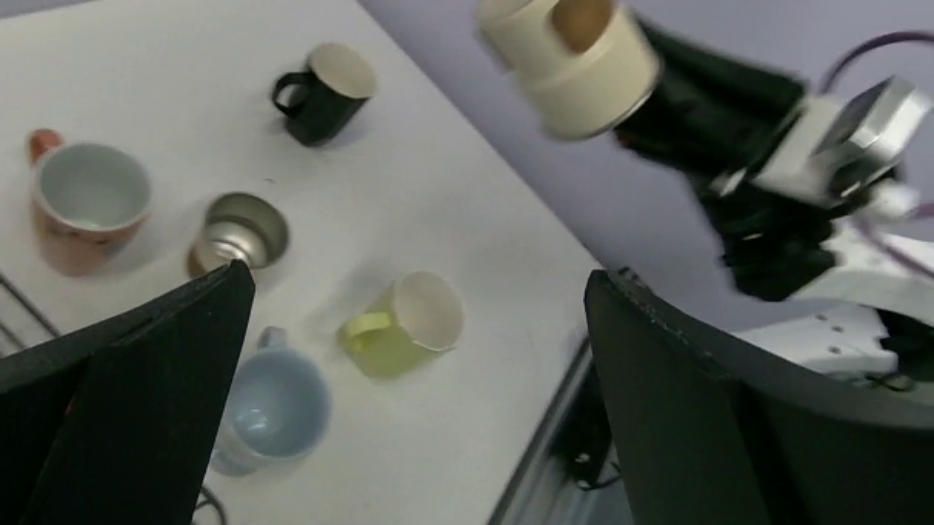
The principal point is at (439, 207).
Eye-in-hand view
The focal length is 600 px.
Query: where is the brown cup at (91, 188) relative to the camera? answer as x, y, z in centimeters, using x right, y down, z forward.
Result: (-28.4, -1.5, 48.8)
